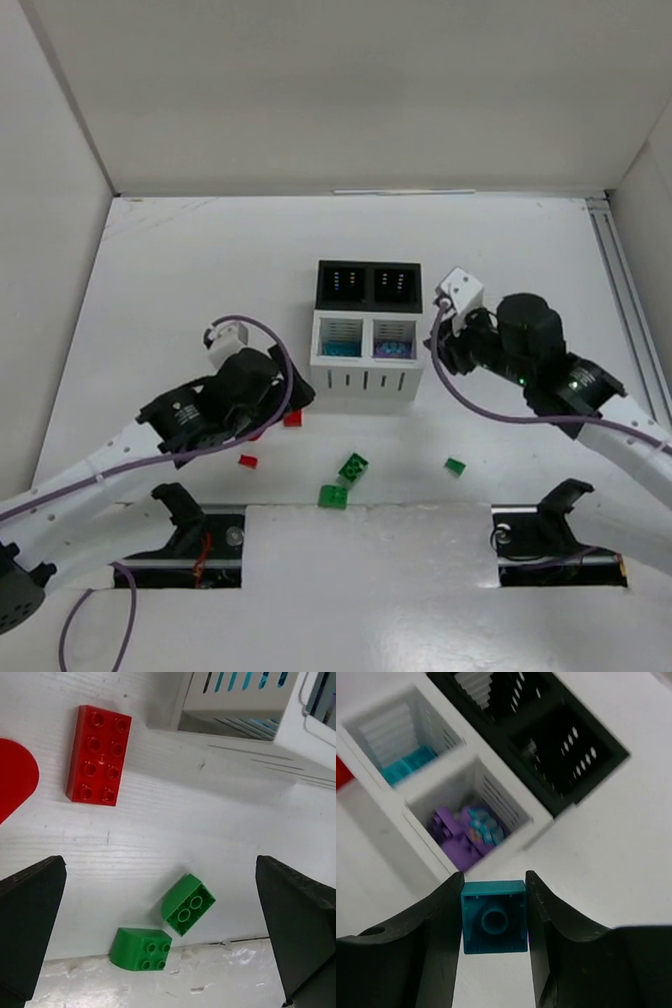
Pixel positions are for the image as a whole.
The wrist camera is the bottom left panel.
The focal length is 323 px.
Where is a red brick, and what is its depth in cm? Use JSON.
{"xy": [100, 754], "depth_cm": 21.4}
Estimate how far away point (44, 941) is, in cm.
12.8
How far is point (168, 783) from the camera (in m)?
0.268
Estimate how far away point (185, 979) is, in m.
0.345
